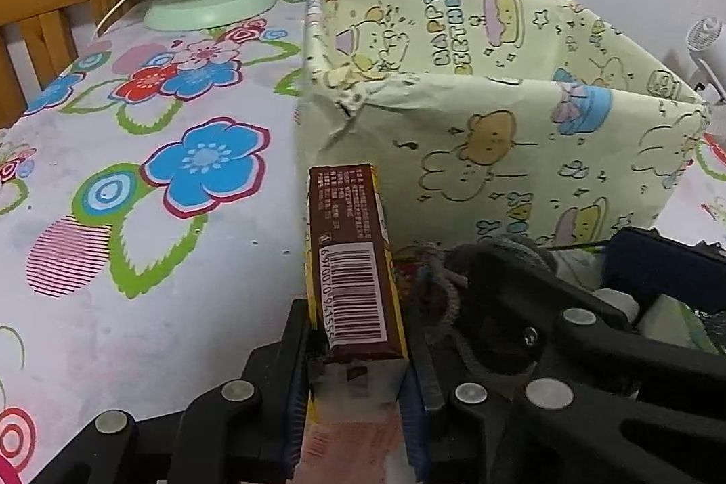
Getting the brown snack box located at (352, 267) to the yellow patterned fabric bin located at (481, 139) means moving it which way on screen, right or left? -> Right
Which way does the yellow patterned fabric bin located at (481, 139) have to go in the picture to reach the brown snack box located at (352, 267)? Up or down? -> Down
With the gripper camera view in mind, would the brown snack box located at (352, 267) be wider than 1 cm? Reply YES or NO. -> YES
